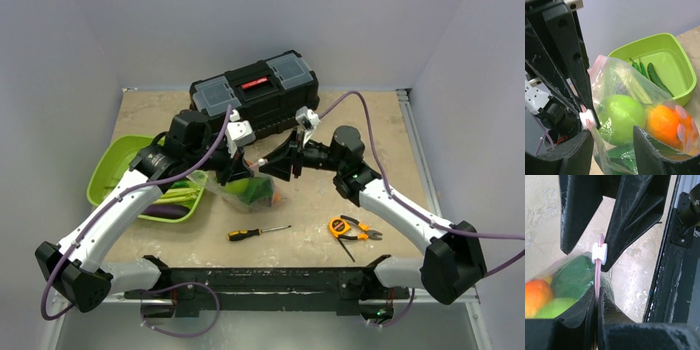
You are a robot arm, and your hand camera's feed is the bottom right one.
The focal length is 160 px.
Q: Please estimate the fingertips' distance from the white slider located at (599, 253).
[A] 4.5 centimetres [B] 2.8 centimetres [C] 1.8 centimetres [D] 7.1 centimetres
A: A
Q: How far past the fingertips, in the pointing direction, is the orange fruit located at (528, 293)?
[A] 2.9 centimetres [B] 4.7 centimetres [C] 1.8 centimetres [D] 1.1 centimetres
A: A
Q: Q: lateral offset of the orange fruit located at (528, 293) from the end effector's fingertips.
[A] right 9.8 centimetres [B] left 9.8 centimetres
A: B
